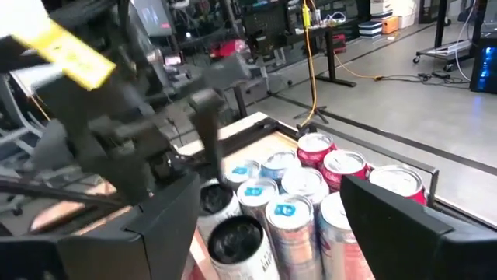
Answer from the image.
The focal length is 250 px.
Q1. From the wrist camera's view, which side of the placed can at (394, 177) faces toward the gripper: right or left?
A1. left

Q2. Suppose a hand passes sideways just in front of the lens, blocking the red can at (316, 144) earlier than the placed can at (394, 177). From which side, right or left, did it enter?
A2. left

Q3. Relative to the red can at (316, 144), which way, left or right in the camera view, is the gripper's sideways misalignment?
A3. left

